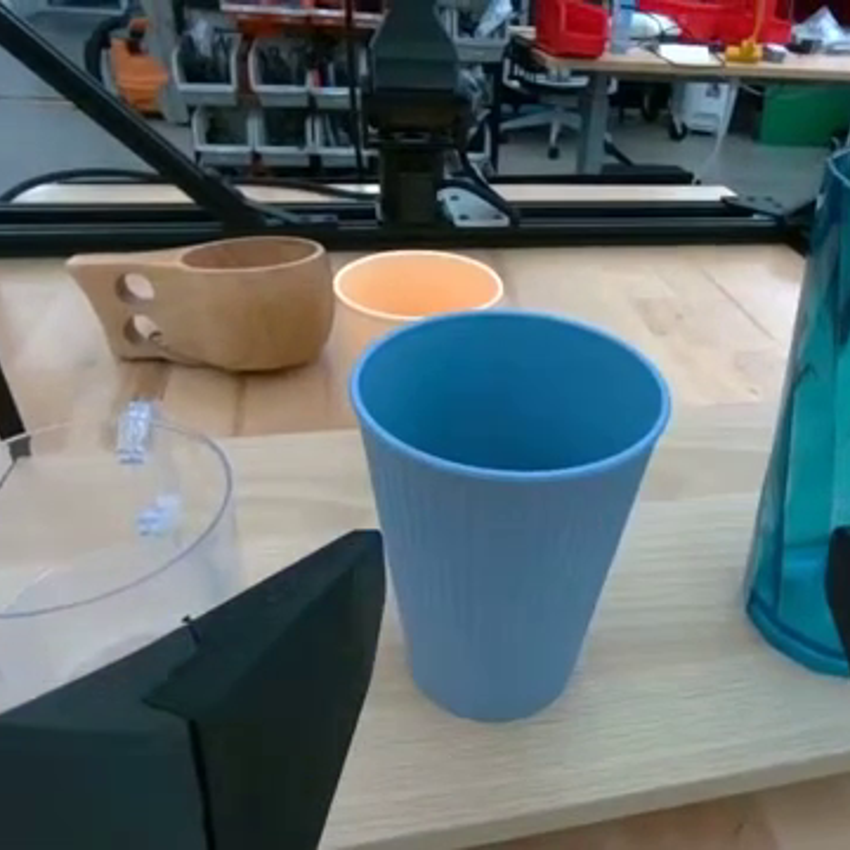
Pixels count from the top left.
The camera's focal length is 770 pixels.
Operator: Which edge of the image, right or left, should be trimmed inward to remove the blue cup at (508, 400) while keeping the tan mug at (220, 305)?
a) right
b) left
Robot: a
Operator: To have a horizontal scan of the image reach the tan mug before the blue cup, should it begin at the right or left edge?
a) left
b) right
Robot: a
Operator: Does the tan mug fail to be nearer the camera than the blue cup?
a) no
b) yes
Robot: b
